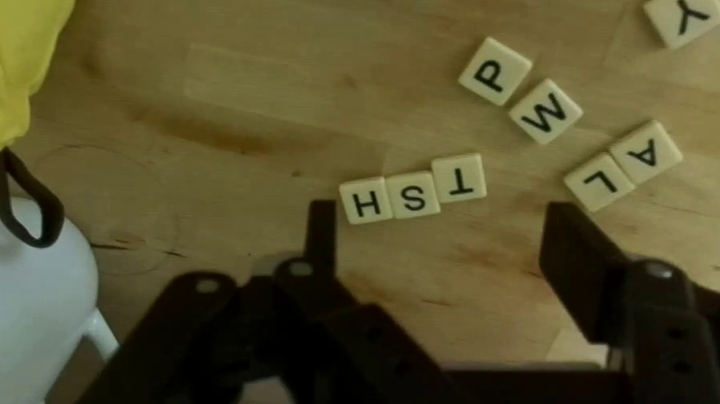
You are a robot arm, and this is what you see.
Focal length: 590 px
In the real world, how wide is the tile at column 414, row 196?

1.8 centimetres

